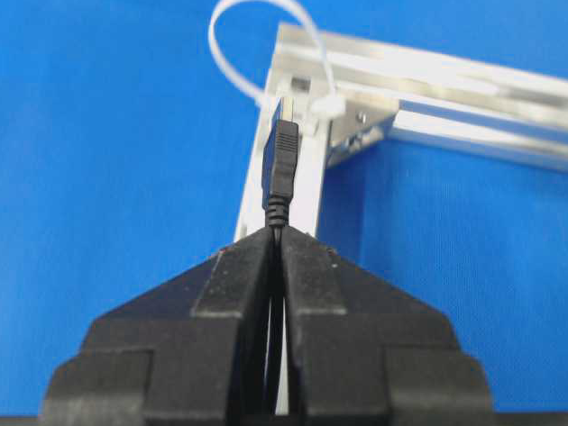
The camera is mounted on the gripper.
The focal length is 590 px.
Could you estimate how far the point at [371, 206] is from the camera? Give it in inches. Leave out the unit.
9.8
How far away from the viewer does the point at [30, 193] sit? Give it in inches. Leave out the unit.
9.1
Is distance camera to the point at [295, 20] smaller than 21 inches? True or false?
true
Depth estimate for the point at [19, 85], please. Give it in inches. Leave out the unit.
10.2
what is distance of the point at [515, 73] to the camera
Give it in inches. Leave out the unit.
10.1
how far between the point at [515, 73] and the point at [371, 206]
Give it in inches. Leave out the unit.
3.4
